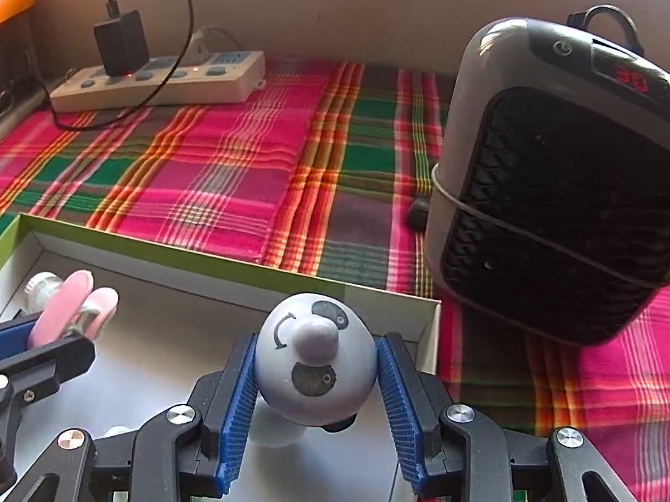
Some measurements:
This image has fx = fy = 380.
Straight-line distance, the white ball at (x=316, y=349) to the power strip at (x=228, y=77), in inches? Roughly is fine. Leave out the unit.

11

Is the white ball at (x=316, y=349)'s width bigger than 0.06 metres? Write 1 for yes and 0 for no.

0

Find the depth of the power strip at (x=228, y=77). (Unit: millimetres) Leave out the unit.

301

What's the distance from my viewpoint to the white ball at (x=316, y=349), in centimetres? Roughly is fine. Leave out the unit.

10

